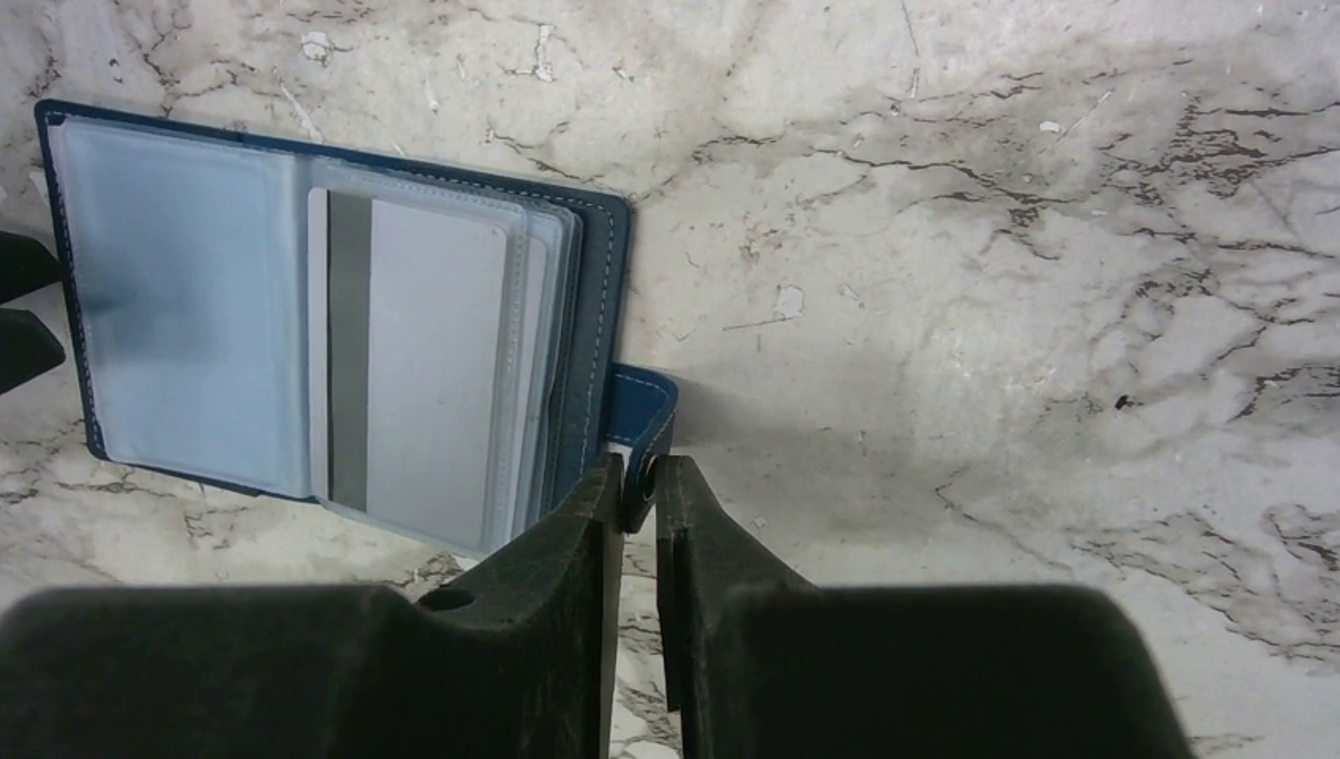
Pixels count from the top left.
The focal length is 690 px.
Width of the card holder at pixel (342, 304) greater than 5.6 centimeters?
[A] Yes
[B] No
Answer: A
